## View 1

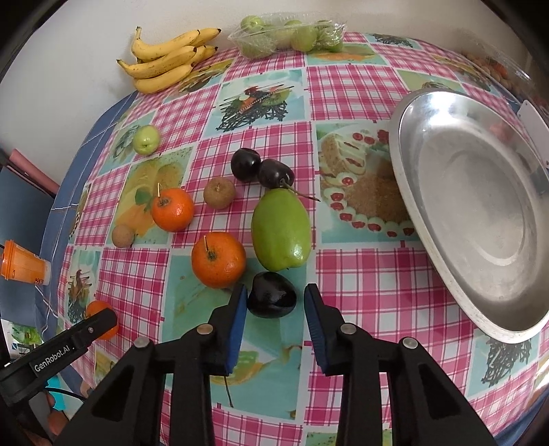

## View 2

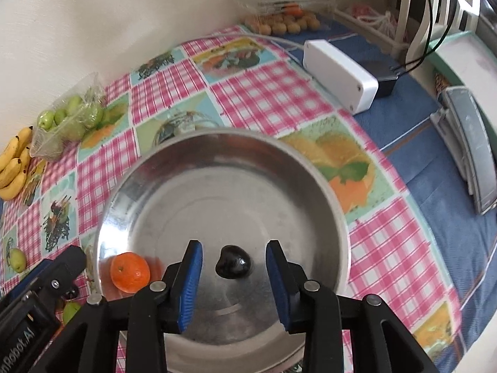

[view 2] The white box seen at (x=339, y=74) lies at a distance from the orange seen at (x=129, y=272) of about 307mm.
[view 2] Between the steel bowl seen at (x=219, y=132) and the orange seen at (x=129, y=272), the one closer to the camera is the orange.
